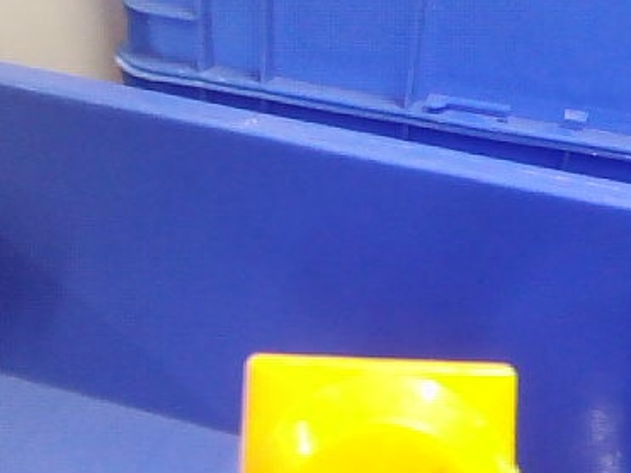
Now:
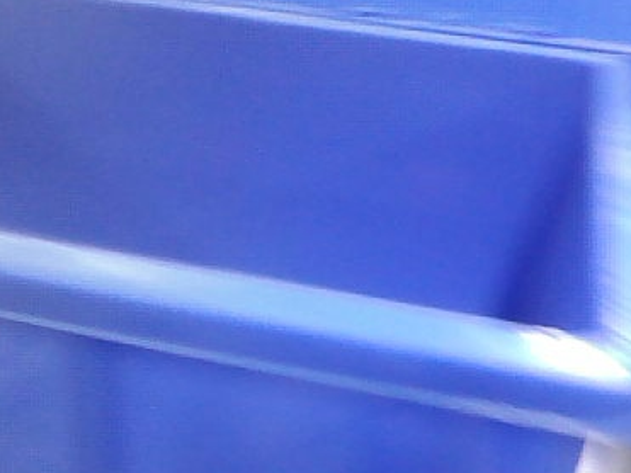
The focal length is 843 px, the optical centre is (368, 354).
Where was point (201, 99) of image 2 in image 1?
[257, 253]
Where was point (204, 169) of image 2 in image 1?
[261, 334]
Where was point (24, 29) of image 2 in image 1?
[14, 142]
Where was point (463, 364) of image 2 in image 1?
out of view
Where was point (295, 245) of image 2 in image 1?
hidden
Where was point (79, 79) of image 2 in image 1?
[91, 210]
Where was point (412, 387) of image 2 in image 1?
out of view
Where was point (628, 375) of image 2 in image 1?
out of view
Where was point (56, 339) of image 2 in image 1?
out of view
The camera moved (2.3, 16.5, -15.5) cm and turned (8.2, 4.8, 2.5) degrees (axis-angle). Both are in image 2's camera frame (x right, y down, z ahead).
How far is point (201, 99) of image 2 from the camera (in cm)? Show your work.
In image 1: (257, 253)
Lens distortion: small
Corrected for the turn = (257, 253) rotated by (-8.2, -4.8, -2.5) degrees = (183, 380)
Disparity in y = 380 - 99 = 281 px
Pixels from centre = 380 - 354 = 26 px
Depth = (focal length · move down - pixels from centre · move ahead) / disparity = (843 · 16.5 - 26 · (-15.5)) / 281 = (13909.5 - (-403)) / 281 = 14312.5 / 281 = 50.9 cm
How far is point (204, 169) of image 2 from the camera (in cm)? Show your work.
In image 1: (261, 334)
Lens distortion: small
Corrected for the turn = (261, 334) rotated by (-8.2, -4.8, -2.5) degrees = (189, 462)
Disparity in y = 462 - 169 = 293 px
Pixels from centre = 462 - 354 = 108 px
Depth = (focal length · move down - pixels from centre · move ahead) / disparity = (843 · 16.5 - 108 · (-15.5)) / 293 = (13909.5 - (-1674)) / 293 = 15583.5 / 293 = 53.2 cm
